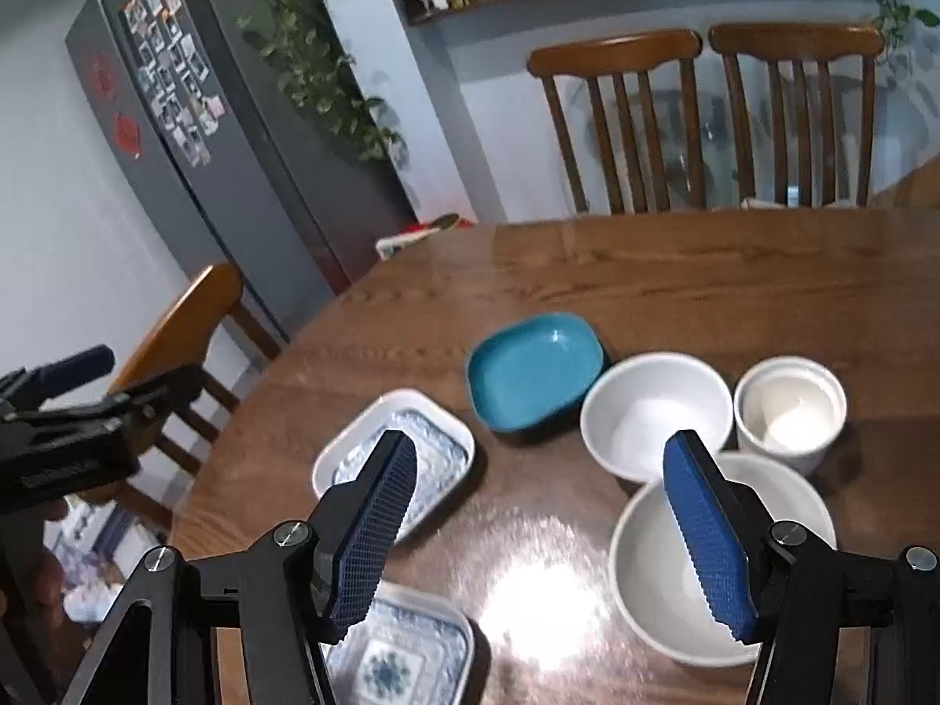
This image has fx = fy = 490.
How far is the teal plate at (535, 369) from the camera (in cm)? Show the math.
Actual size: about 13.5 cm
Edge pixels: (473, 404), (595, 335)
Apparent size = sqrt((595 - 473)^2 + (404 - 335)^2) = 140 px
Depth = focal length * actual size / apparent size = 490 * 13.5 / 140 = 47.2 cm
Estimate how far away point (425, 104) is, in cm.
131.8
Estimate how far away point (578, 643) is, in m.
0.28
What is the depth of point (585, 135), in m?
1.37
